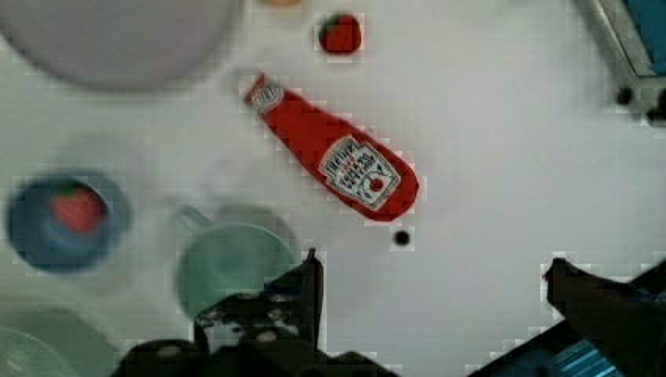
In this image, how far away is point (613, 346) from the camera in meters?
0.133

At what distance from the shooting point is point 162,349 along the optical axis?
9.7 cm

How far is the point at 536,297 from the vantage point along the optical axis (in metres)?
0.495

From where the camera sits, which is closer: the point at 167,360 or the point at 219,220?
the point at 167,360

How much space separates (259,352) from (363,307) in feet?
1.362

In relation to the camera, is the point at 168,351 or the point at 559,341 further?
the point at 559,341

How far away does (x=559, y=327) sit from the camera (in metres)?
0.498

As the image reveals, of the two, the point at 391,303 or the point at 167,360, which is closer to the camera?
the point at 167,360

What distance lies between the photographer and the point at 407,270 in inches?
19.86

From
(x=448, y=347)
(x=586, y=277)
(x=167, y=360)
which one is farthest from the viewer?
(x=448, y=347)

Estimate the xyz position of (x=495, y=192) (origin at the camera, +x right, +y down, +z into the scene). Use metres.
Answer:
(0.164, 0.010, 0.514)

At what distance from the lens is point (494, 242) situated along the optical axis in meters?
0.506

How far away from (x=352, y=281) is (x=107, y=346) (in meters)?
0.257

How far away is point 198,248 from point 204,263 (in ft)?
0.053

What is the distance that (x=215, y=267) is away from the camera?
50.0 cm

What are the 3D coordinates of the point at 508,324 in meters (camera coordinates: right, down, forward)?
(0.169, 0.143, 0.491)

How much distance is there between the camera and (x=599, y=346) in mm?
141

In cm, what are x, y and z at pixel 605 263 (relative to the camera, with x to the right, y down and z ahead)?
(27.0, 8.1, 49.6)

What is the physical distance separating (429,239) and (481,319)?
3.73 inches

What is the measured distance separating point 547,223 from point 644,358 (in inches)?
16.22

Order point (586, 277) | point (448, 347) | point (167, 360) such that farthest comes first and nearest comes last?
1. point (448, 347)
2. point (586, 277)
3. point (167, 360)

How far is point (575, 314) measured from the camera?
0.151 metres

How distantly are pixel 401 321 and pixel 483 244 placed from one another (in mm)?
116
